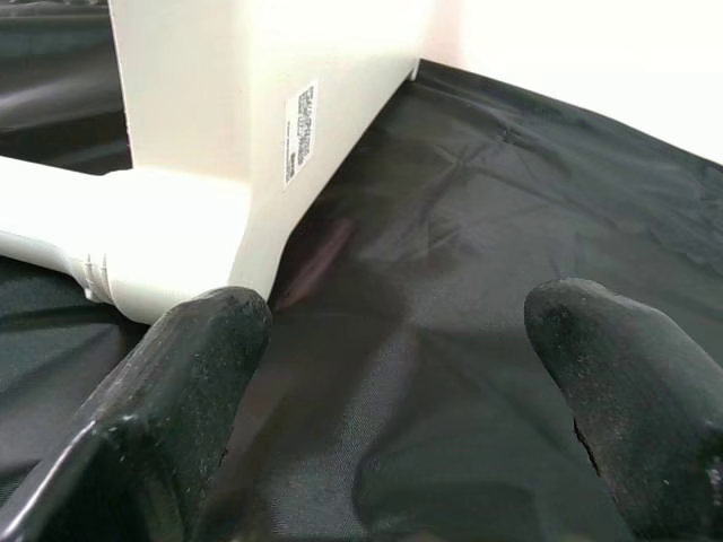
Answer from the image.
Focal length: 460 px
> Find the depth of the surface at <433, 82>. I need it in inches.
~18.7 in
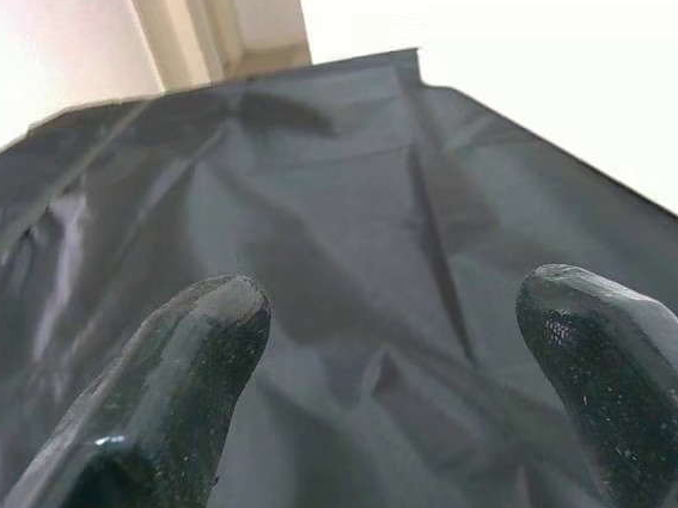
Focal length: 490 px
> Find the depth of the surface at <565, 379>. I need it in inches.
~3.3 in
